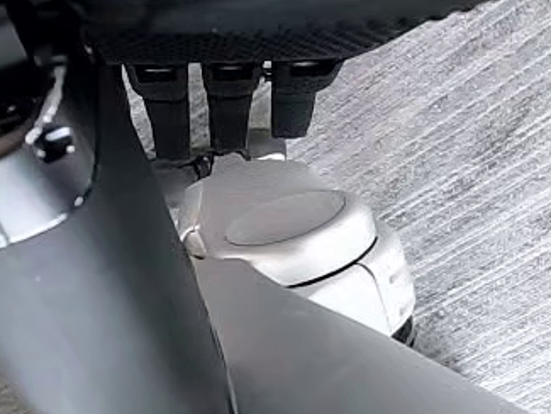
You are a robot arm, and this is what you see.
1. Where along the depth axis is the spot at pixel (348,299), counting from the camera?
~27.6 cm.
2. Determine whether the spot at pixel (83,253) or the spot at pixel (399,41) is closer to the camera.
The spot at pixel (83,253).
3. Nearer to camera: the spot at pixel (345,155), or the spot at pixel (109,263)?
The spot at pixel (109,263).
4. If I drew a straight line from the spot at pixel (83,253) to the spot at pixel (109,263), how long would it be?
~0.5 cm.
